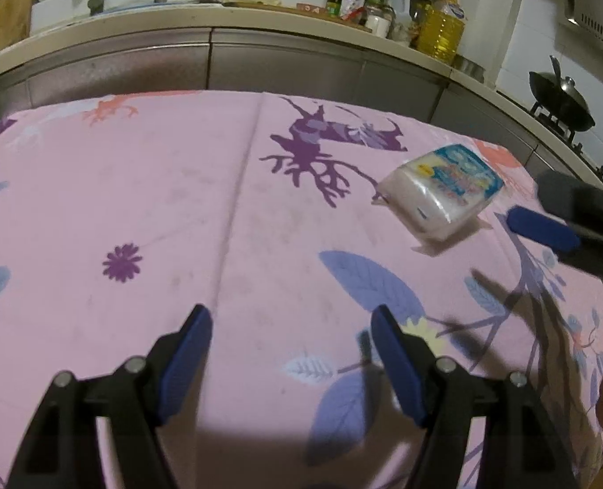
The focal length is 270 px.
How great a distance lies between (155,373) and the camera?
0.069m

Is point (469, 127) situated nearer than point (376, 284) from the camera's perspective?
No

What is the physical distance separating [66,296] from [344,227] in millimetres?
175

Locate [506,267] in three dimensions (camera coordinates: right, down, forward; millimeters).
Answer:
(182, 20, 192)

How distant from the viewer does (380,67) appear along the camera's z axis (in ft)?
1.918

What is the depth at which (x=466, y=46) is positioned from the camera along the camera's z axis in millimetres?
847

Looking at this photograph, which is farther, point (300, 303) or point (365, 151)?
point (365, 151)

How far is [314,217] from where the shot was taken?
178 mm

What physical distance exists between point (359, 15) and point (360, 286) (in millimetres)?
1104

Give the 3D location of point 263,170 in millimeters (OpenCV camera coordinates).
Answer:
(-29, -57, 203)

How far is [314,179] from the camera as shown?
208 millimetres

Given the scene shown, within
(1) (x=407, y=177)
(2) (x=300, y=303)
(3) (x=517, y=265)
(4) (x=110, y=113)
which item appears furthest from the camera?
(4) (x=110, y=113)

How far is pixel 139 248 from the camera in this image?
13.6cm

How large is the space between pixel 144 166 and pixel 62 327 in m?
0.138

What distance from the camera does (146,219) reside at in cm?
15.0

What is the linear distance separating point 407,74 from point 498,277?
2.285 feet

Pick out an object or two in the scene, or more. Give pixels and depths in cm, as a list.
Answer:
- pink cloth [65, 194]: 14.8 cm
- tissue pack [441, 194]: 16.6 cm

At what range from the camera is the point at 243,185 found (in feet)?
0.612
